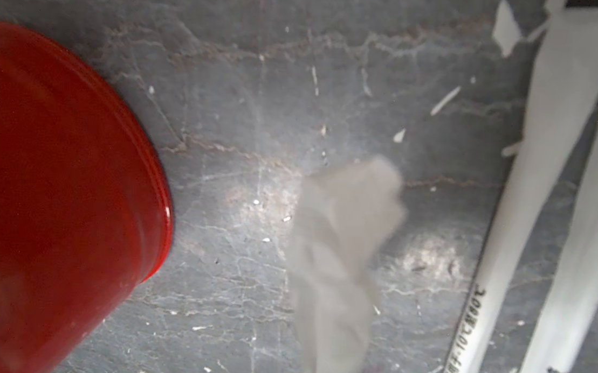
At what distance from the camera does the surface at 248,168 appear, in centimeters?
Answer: Somewhere near 11.1cm.
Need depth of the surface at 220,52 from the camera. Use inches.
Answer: I'd say 3.9in.
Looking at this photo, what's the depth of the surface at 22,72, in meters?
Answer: I'd say 0.102m.
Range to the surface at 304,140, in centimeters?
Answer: The depth is 10.1cm.
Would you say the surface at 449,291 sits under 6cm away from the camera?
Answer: nope
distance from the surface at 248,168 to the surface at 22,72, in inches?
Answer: 2.4in or so.
